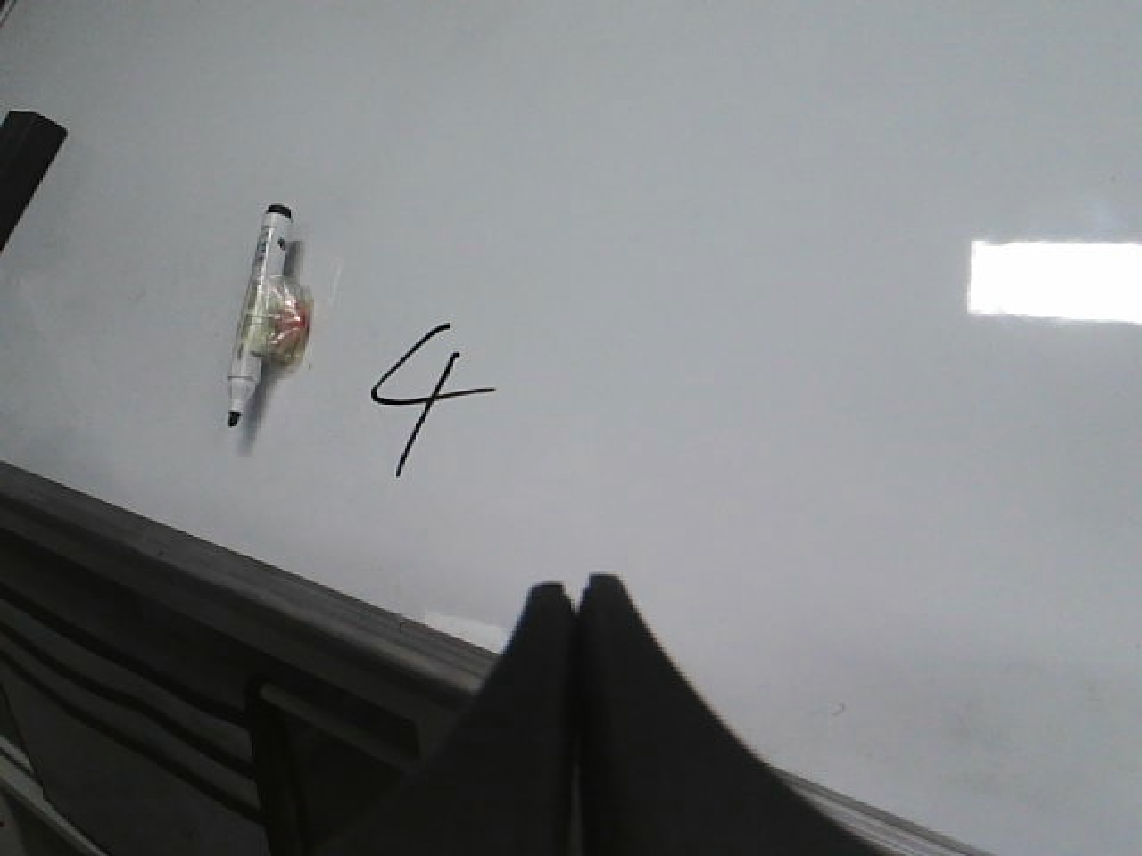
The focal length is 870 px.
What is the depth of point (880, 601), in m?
0.292
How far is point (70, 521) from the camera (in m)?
0.513
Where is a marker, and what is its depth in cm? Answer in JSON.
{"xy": [256, 325], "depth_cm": 46.8}
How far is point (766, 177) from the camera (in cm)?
37.5
